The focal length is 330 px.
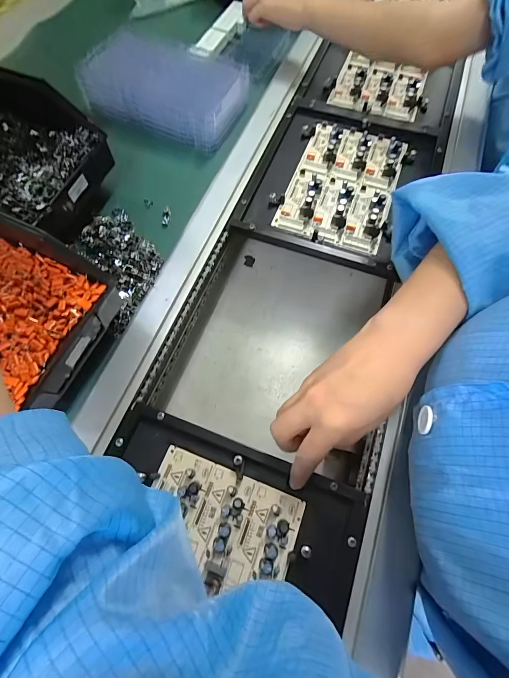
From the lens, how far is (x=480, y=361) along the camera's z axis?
21.2cm

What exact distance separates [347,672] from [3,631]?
0.115 metres

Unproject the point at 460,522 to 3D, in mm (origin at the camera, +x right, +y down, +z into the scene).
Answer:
(115, 103, 187)

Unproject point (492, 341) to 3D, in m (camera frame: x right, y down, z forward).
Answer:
(0.154, 0.002, 0.214)

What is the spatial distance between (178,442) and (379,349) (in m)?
0.204

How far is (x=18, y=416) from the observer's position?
15.8 cm

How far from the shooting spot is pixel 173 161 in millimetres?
457

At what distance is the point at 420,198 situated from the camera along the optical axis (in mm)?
298

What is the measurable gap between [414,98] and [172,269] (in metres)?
0.471

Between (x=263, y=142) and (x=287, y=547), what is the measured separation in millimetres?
509

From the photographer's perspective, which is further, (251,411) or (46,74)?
(46,74)

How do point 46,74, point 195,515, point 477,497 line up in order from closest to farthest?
1. point 477,497
2. point 195,515
3. point 46,74

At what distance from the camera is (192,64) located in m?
0.477

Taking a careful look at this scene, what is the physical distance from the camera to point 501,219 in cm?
25.2

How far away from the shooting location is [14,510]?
0.110m

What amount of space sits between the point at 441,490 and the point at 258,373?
0.284 m

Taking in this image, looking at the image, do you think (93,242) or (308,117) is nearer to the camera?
(93,242)

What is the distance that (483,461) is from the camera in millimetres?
182

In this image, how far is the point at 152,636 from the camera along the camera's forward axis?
0.389 ft

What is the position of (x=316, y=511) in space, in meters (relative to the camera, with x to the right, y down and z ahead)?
(0.055, 0.152, 0.294)

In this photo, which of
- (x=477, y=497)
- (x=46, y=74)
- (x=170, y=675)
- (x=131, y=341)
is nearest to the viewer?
(x=170, y=675)

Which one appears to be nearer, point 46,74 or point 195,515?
point 195,515

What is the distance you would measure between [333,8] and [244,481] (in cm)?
61.2
